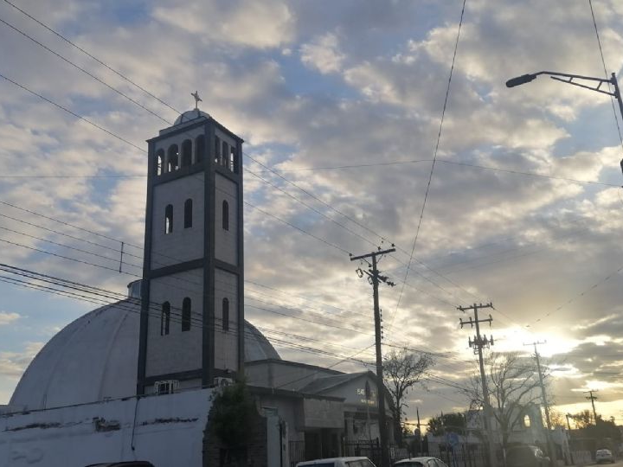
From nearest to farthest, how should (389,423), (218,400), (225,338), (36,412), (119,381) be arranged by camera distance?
1. (218,400)
2. (36,412)
3. (225,338)
4. (119,381)
5. (389,423)

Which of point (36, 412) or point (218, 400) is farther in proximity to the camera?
point (36, 412)

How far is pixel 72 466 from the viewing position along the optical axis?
23.8m

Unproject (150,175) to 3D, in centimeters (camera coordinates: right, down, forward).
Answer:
(-1002, -358, 3709)

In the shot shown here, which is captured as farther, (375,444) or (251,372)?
(251,372)

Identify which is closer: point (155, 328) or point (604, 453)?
point (155, 328)

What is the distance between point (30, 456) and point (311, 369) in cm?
2507

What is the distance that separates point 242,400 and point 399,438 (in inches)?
1187

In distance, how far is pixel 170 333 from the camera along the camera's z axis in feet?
106

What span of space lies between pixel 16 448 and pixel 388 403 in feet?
113

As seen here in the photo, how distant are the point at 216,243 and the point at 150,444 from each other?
1290 cm

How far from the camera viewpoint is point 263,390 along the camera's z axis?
99.6ft

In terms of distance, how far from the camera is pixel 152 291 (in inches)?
1346

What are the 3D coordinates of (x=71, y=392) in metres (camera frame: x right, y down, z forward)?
(-15.37, 10.16, 38.36)

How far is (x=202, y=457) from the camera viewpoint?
2127cm

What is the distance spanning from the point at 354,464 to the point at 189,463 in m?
6.84

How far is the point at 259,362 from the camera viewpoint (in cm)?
4302

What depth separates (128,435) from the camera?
2318 centimetres

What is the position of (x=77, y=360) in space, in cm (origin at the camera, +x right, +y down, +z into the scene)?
(-1557, 843, 3986)

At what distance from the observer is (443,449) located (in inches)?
1702

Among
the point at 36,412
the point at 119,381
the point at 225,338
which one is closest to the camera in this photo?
the point at 36,412

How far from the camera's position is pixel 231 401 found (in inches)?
849

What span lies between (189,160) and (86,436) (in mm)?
17817
